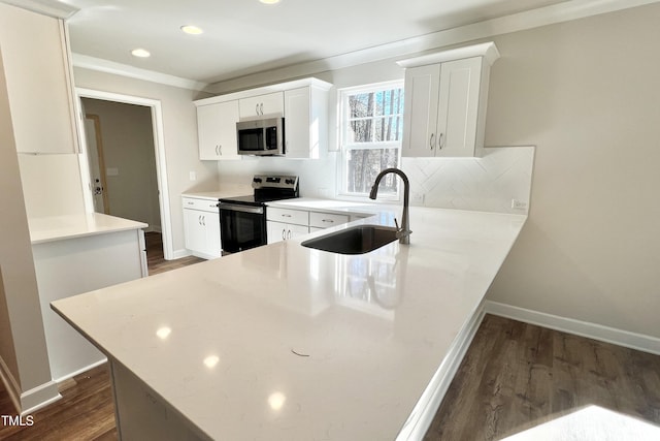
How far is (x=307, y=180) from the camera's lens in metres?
3.96

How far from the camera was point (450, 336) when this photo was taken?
0.78 m

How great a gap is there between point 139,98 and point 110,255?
2.64m

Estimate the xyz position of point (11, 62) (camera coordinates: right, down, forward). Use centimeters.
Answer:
(-180, -89, 180)

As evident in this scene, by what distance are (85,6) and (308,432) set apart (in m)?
3.20

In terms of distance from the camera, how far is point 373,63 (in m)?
3.27

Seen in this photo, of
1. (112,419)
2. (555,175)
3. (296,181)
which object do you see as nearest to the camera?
(112,419)

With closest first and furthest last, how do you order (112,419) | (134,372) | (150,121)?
1. (134,372)
2. (112,419)
3. (150,121)

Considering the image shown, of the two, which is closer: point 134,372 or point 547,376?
point 134,372

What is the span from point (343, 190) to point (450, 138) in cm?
141

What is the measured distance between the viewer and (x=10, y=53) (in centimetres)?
180

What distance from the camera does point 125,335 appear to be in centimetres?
80

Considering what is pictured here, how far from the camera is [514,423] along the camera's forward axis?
1685 mm

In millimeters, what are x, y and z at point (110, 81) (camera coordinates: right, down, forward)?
(-2551, -1621, 3713)

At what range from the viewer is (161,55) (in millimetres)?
3396

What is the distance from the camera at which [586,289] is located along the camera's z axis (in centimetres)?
254

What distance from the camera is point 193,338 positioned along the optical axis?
2.54ft

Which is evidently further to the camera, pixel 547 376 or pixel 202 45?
pixel 202 45

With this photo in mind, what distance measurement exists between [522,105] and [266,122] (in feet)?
8.53

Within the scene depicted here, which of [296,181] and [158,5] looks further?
[296,181]

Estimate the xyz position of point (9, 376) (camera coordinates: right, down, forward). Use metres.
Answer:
(-1.94, 0.94, 1.93)

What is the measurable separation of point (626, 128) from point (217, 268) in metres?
2.86

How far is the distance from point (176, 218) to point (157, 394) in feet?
14.2
